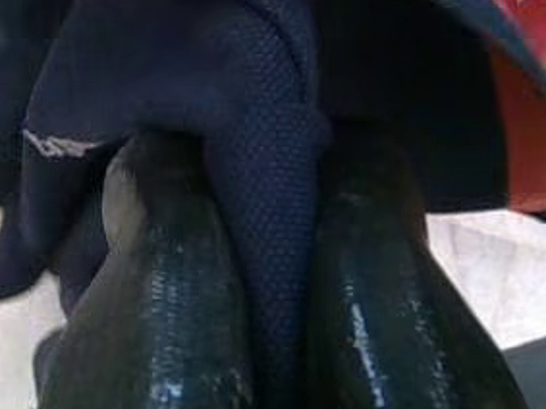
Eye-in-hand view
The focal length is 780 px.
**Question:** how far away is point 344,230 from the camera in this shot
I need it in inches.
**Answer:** About 2.7 in

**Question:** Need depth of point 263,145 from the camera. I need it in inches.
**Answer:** About 2.8 in

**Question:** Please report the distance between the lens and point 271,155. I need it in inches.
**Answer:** About 2.8 in

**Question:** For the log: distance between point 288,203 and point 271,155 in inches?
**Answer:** About 0.2 in

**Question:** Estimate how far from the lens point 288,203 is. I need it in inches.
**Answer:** About 2.7 in

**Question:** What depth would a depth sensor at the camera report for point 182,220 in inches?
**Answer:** About 2.6 in

